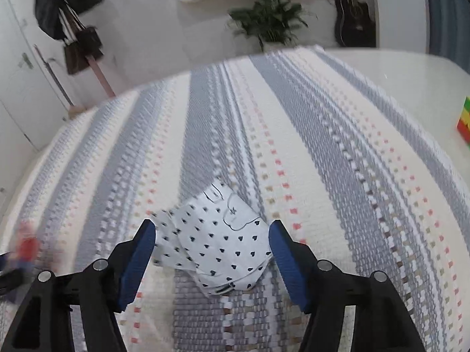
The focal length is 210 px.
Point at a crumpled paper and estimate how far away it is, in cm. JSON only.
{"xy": [218, 244], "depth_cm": 13.9}
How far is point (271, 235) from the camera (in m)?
0.108
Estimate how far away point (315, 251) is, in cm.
11.8
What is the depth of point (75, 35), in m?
0.892
